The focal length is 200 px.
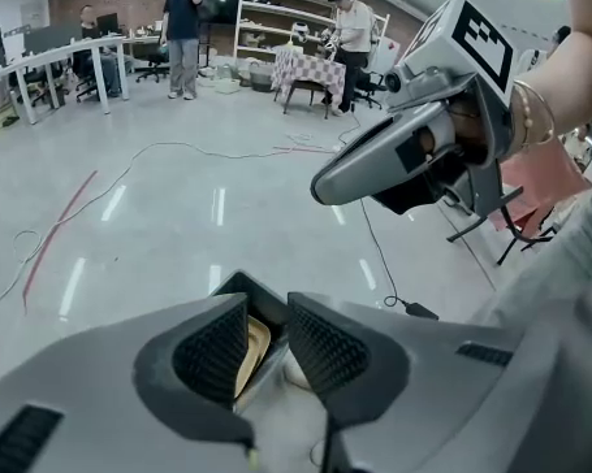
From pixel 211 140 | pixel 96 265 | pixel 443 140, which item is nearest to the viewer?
pixel 443 140

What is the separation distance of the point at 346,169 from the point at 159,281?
2.403 feet

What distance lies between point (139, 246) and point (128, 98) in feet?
7.398

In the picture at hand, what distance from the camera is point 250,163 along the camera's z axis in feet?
3.800

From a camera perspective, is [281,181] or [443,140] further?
[281,181]

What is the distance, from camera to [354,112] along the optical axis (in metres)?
2.606

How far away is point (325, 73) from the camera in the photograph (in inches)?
61.94

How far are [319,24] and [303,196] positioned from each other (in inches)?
162.15

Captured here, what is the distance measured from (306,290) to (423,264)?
27.15 inches

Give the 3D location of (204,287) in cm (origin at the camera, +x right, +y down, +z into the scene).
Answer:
(-31.3, 19.0, 64.7)

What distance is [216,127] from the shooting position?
4.463 feet

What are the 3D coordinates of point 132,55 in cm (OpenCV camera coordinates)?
(-305.2, -332.4, 190.0)

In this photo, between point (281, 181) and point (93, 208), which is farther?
point (281, 181)

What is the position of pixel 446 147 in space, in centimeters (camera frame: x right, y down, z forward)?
(10.6, -5.6, 11.1)

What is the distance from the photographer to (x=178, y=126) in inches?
49.35

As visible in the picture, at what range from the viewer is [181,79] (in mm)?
1544

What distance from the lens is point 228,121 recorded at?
147.8 cm

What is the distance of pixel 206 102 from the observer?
171.1cm

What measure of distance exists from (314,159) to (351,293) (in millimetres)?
995

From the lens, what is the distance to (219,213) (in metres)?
0.857

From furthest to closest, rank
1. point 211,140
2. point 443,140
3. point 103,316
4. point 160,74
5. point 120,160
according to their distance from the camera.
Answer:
point 160,74, point 211,140, point 120,160, point 103,316, point 443,140

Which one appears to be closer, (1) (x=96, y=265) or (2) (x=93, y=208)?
(1) (x=96, y=265)

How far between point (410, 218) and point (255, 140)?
123.8 cm
